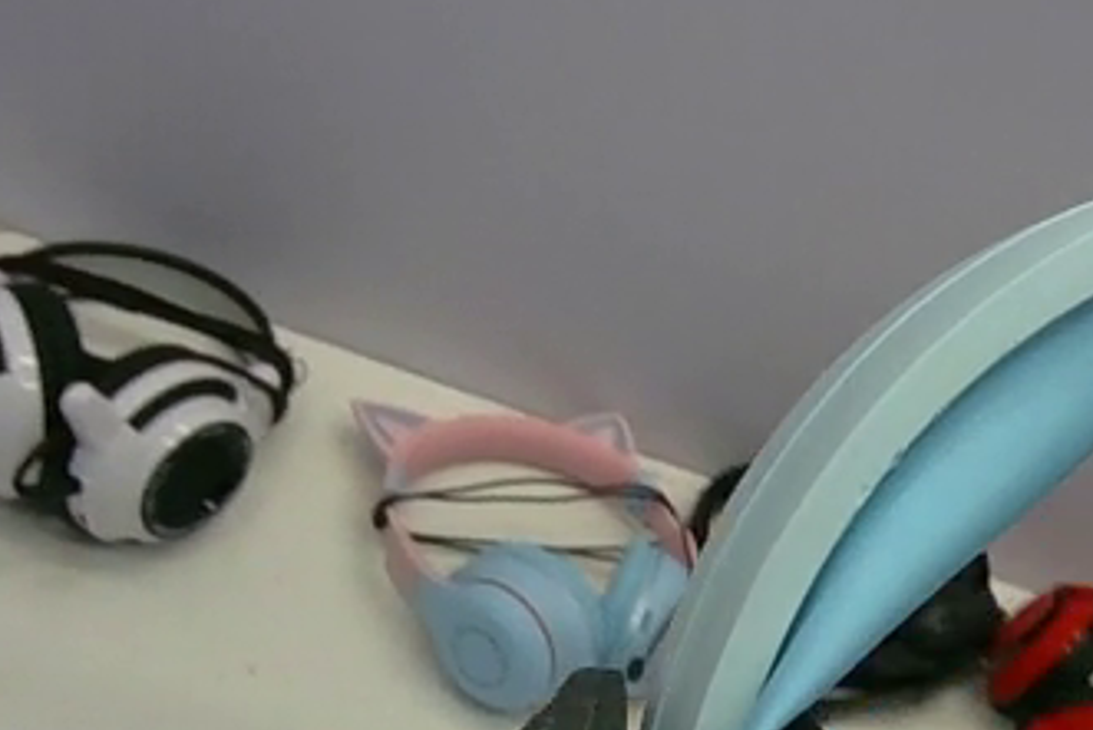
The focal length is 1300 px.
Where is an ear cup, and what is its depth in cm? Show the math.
Location: (513, 622)
Edge pixels: (444, 670), (589, 579)
Span in the image = sqrt((589 - 444)^2 + (670 - 579)^2) = 171 px
True span ≈ 8.4 cm
Depth = focal length * true span / span in the image = 1300 * 8.4 / 171 = 63.9 cm
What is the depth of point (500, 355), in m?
0.78
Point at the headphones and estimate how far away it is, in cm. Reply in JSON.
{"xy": [133, 444], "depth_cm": 56.8}
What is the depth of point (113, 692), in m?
0.58
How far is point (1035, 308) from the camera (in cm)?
12.6
